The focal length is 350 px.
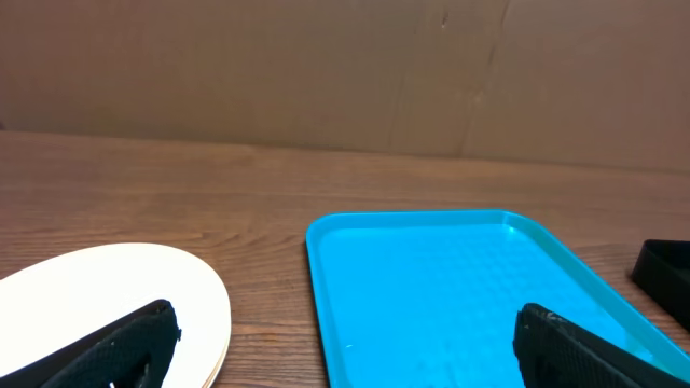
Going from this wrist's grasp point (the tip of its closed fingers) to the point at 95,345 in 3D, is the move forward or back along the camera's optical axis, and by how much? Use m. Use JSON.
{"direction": "back", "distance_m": 0.028}

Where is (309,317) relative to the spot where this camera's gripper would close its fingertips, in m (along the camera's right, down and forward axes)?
(-0.031, 0.072, 0.207)

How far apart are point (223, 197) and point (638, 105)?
2.464 feet

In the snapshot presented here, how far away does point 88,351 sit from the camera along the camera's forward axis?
0.065 meters

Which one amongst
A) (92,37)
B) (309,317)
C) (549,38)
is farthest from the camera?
(549,38)

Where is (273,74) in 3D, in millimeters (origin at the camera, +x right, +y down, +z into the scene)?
(-117, -191, 553)

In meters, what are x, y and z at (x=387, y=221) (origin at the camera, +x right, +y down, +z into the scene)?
(0.050, 0.032, 0.429)

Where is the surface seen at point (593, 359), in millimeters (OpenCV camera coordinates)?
(47, 32, 67)

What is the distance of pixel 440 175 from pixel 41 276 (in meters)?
0.515

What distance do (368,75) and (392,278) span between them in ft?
1.148

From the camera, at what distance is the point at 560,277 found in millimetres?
384

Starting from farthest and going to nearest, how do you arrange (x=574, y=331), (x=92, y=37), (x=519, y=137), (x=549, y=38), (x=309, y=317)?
1. (x=519, y=137)
2. (x=549, y=38)
3. (x=92, y=37)
4. (x=309, y=317)
5. (x=574, y=331)

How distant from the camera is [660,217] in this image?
548mm

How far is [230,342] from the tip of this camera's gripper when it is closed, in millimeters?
213

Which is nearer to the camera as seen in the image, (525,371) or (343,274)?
(525,371)

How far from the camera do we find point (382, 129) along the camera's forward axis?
0.619 meters

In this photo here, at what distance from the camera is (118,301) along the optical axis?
0.276 m

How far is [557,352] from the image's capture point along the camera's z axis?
0.077 m

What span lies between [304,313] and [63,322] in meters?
0.179

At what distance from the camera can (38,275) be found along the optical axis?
269 millimetres

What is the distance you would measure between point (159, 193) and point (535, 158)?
661 mm

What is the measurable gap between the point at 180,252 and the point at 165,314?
0.235 m

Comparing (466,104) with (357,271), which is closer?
(357,271)

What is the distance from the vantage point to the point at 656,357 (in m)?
0.304

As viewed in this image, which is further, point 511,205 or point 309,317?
point 511,205

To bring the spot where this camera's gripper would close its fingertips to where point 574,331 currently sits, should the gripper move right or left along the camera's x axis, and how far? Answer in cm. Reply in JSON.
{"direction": "right", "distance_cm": 5.0}

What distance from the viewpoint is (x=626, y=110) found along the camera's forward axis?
25.65 inches
